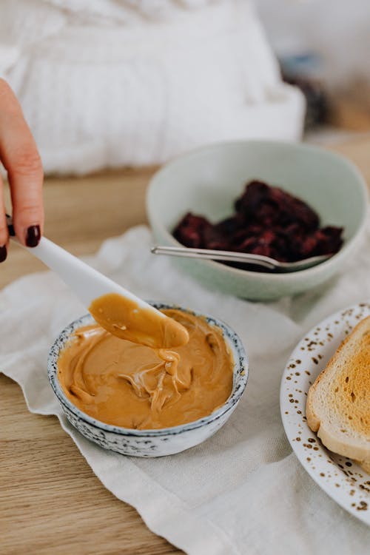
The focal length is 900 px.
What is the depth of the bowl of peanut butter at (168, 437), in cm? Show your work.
Opposite edges: (47, 378), (248, 378)
Real size ≈ 11.5 cm
Apparent size = 248 - 47 = 201 px
Depth = focal length · real size / apparent size = 900 · 11.5 / 201 = 51.5 cm
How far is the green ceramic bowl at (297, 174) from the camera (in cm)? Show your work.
Opposite edges: (146, 211), (368, 211)
Real size ≈ 18.6 cm
Apparent size = 368 - 146 = 222 px
Depth = focal length · real size / apparent size = 900 · 18.6 / 222 = 75.4 cm
